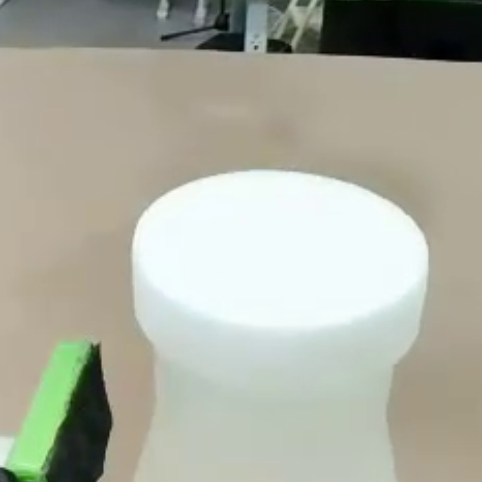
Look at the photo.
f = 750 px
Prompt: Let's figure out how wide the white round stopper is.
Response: 45 millimeters

